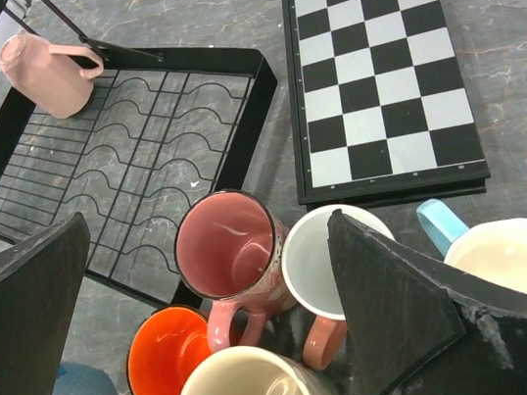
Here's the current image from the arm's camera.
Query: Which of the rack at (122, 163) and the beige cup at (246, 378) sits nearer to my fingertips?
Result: The beige cup
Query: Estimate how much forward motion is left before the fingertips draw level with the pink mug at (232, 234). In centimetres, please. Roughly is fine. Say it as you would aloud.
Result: Thirteen centimetres
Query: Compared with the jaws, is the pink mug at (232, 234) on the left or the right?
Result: Right
